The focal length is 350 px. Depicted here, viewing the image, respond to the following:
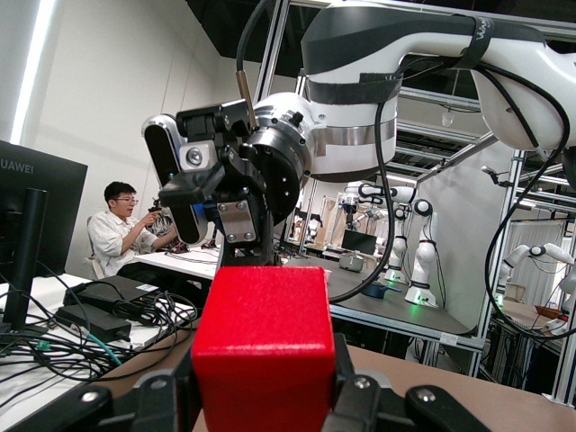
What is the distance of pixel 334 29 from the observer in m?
0.328

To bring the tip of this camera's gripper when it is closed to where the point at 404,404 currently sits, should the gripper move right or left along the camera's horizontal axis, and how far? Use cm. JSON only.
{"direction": "right", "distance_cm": 4.6}

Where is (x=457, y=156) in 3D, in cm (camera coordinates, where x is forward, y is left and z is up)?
(290.1, -139.4, 53.3)

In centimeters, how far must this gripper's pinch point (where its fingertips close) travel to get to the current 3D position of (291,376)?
5.3

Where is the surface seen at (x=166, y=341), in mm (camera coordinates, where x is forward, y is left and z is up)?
(917, 330, -321)

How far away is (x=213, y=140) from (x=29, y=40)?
112.64 inches

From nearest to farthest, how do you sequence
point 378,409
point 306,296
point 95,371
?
point 378,409, point 306,296, point 95,371

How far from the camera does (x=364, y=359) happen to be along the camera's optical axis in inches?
43.46

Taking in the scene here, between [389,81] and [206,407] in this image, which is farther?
[389,81]

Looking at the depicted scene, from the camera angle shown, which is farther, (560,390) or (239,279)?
(560,390)

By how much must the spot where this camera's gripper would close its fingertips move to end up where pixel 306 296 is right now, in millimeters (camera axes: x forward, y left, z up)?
(-32, -16, 33)

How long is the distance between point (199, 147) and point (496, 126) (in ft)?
1.121

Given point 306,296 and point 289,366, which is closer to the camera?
point 289,366

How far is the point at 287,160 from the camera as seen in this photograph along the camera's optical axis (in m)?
0.314

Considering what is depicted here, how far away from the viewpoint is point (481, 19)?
1.065ft

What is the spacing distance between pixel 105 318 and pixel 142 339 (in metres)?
0.115

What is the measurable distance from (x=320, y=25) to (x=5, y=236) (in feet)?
2.637

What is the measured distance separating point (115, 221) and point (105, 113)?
3.701ft

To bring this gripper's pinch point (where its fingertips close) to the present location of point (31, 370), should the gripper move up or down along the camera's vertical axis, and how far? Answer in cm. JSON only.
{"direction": "down", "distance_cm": 22.1}

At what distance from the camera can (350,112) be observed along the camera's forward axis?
348mm

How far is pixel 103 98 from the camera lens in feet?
9.951

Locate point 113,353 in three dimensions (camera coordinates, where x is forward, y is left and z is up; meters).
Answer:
(0.778, 0.398, -0.300)

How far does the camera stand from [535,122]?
1.195ft

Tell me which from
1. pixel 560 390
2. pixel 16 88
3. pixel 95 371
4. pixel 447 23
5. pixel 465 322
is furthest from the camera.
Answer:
pixel 16 88

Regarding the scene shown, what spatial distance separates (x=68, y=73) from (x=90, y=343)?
262.4 cm

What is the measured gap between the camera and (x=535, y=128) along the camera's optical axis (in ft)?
1.207

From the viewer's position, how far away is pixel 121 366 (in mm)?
742
